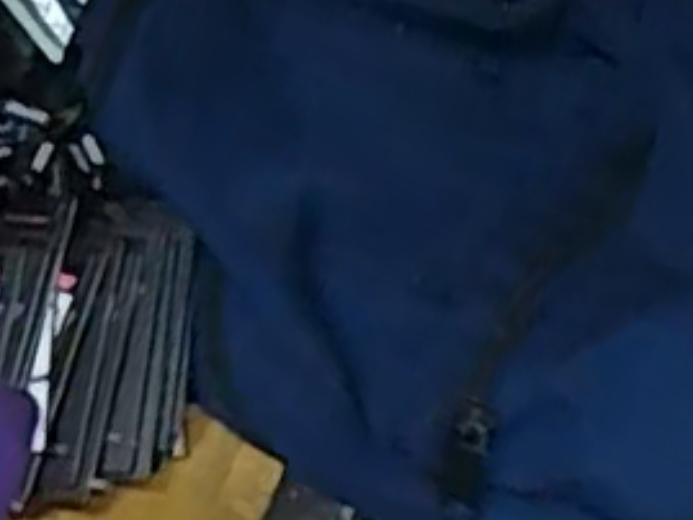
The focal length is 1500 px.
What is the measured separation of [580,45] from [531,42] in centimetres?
2.6

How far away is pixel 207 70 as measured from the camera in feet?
2.364

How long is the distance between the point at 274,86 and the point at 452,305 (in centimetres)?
15.8

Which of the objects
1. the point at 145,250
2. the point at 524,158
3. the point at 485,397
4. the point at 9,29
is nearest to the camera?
the point at 485,397

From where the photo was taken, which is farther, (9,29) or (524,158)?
(9,29)

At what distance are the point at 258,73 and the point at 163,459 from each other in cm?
19.8

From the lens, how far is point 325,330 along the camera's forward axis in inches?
24.70

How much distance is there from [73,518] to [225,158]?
0.580 ft

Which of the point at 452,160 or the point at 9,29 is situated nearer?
the point at 452,160

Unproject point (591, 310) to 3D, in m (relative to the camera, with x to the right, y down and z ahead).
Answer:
(0.098, 0.020, 0.606)

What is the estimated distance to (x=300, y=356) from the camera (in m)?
0.625

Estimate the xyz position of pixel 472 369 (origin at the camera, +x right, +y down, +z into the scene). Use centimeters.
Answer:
(4.9, 4.3, 59.0)

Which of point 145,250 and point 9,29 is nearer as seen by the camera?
point 145,250

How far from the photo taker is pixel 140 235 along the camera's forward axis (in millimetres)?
657

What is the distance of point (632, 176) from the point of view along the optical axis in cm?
70.2

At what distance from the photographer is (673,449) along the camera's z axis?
57.2cm

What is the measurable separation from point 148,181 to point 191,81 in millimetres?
68

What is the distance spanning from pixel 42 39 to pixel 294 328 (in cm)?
26.5

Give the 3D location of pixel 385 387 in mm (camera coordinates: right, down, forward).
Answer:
(15, 51, 605)

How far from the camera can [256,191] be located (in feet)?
2.215

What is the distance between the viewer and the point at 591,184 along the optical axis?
70.2 centimetres

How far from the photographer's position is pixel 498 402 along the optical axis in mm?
581

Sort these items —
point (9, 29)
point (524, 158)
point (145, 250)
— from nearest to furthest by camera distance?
point (145, 250)
point (524, 158)
point (9, 29)
